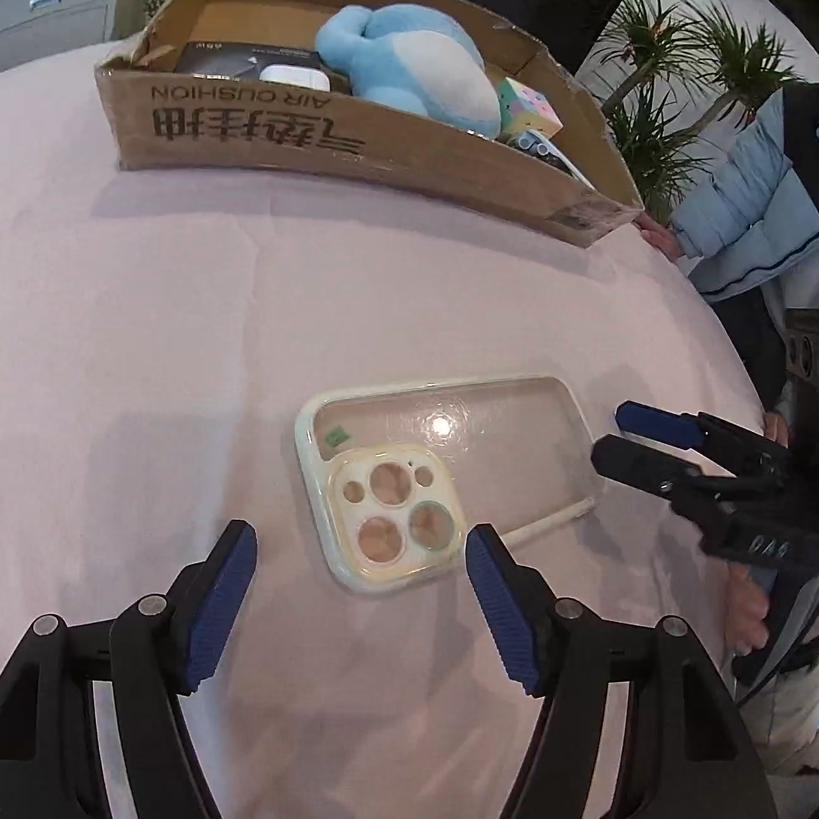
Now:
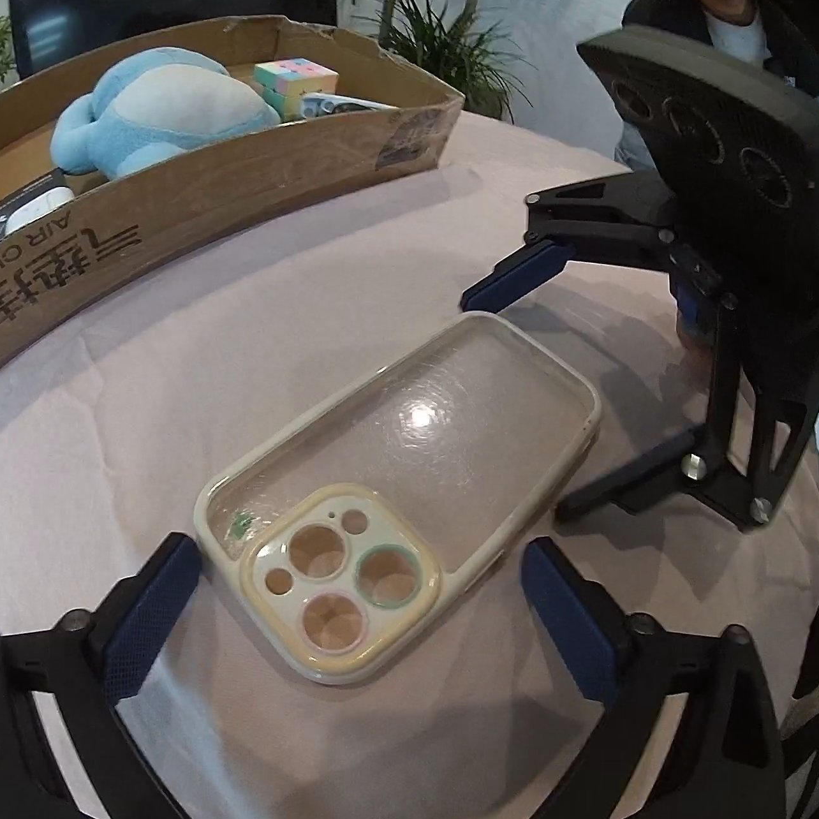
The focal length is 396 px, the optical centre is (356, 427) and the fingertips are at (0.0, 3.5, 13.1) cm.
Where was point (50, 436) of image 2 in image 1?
[207, 246]
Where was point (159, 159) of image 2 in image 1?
[412, 110]
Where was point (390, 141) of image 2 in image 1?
[571, 207]
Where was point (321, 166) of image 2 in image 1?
[512, 192]
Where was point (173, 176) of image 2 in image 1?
[415, 130]
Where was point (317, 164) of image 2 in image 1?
[511, 188]
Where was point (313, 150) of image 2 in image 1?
[515, 178]
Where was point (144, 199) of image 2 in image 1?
[384, 130]
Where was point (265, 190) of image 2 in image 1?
[465, 182]
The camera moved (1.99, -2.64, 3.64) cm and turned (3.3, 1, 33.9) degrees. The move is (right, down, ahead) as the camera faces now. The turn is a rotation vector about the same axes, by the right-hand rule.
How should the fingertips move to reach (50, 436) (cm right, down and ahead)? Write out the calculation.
Match in image 1: (207, 246)
Lens distortion: too large to triangulate
Depth ≈ 12.0 cm
Right of the camera ≈ -11.9 cm
Down from the camera ≈ 0.4 cm
From the fingertips = (right, down, depth) - fingertips = (-11.9, 0.4, 12.0) - (0.0, 3.5, 13.1) = (-11.9, -3.1, -1.1) cm
Between the fingers? no
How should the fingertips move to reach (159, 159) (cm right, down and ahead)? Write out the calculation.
Match in image 1: (412, 110)
Lens distortion: too large to triangulate
Depth ≈ 16.1 cm
Right of the camera ≈ -10.8 cm
Down from the camera ≈ -14.8 cm
From the fingertips = (right, down, depth) - fingertips = (-10.8, -14.8, 16.1) - (0.0, 3.5, 13.1) = (-10.8, -18.3, 3.0) cm
Between the fingers? no
